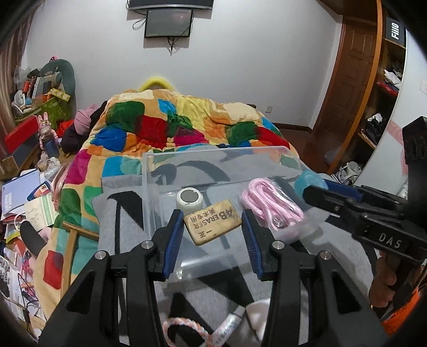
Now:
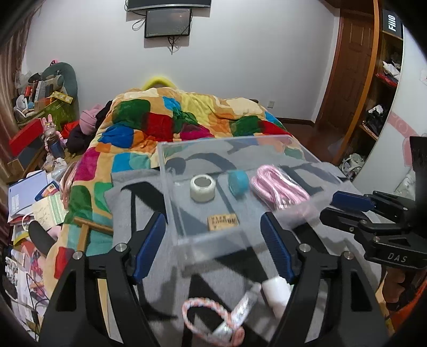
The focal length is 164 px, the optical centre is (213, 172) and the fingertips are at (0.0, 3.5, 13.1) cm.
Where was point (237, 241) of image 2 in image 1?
[222, 260]
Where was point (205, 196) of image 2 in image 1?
[191, 211]
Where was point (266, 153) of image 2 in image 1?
[261, 162]
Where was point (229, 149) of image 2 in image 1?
[222, 158]
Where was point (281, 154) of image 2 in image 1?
[276, 163]
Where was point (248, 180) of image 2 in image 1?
[238, 194]
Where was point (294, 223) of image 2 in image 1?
[285, 242]
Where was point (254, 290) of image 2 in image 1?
[237, 312]
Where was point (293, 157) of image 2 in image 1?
[289, 167]
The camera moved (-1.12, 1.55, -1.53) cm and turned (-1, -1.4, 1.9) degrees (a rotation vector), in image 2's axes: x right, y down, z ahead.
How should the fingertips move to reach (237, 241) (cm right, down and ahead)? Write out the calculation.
Match in image 1: (222, 260)
Lens distortion: too large to triangulate
Depth by eye ≈ 16.3 cm
Right of the camera ≈ 2.5 cm
Down from the camera ≈ 7.4 cm
Offset = (right, down, depth) - fingertips = (2.5, 7.4, 16.3) - (0.0, 3.5, 13.1) = (2.5, 3.9, 3.2) cm
If I closed now, would that point be between the fingertips? no
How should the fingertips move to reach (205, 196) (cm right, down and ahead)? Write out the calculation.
Match in image 1: (191, 211)
Lens distortion: small
Without the rotation = (191, 211) rotated by (1, 1.4, -1.9) degrees = (196, 209)
Disparity in y = 209 - 196 = 13 px
Pixels from centre = 209 - 172 = 37 px
Depth = (focal length · move down - pixels from centre · move ahead) / disparity = (164 · 1.55 - 37 · (-1.53)) / 13 = (254.2 - (-56.61)) / 13 = 310.81 / 13 = 23.9 cm
Right of the camera = (x - centre x) · depth / focal length = (205 - 213) · 23.9 / 164 = -1.2 cm
Down from the camera = (y - centre y) · depth / focal length = (196 - 172) · 23.9 / 164 = 3.5 cm
Offset = (right, down, depth) - fingertips = (-1.2, 3.5, 23.9) - (0.0, 3.5, 13.1) = (-1.2, 0.0, 10.8) cm
If I closed now, would that point be between the fingertips? no
